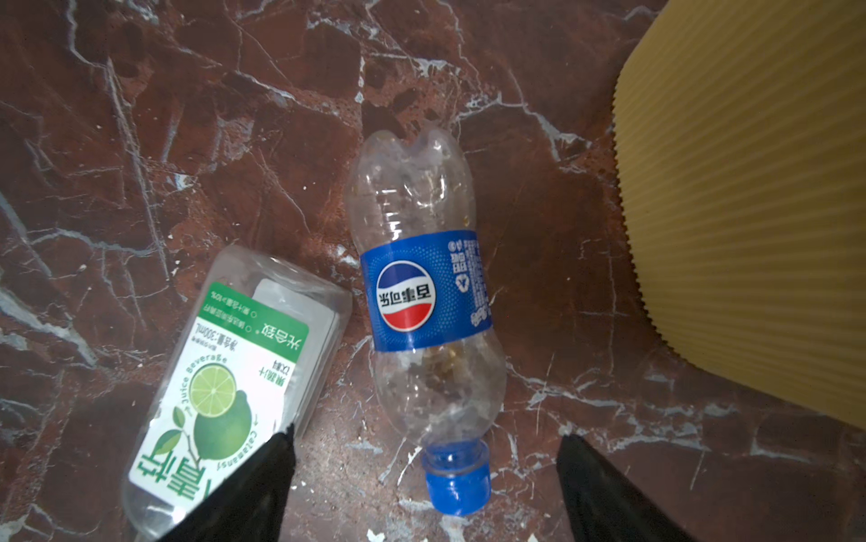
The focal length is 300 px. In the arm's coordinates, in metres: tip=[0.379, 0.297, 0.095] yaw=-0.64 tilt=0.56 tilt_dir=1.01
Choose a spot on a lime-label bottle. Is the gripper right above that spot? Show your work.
Lime-label bottle: at (235, 366)
Where the gripper would land: (421, 414)
Offset right in the image ≈ -0.087 m
Offset up in the image ≈ 0.015 m
Image right, in the arm's axes = (cos(yaw), sin(yaw)) = (cos(-0.64), sin(-0.64)) = (0.802, -0.597)
Image up, in the arm's axes = (-sin(yaw), cos(yaw)) = (0.597, 0.802)
Move = offset right · image right + offset up · image up = -0.087 · (0.802, -0.597) + 0.015 · (0.597, 0.802) = (-0.061, 0.064) m
Goal = tip + move = (0.379, 0.297) + (-0.061, 0.064) = (0.318, 0.361) m
Distance to move = √((-0.061)² + 0.064²) = 0.088 m
Lined up (within 0.02 m)? 0.088 ≥ 0.02, so no
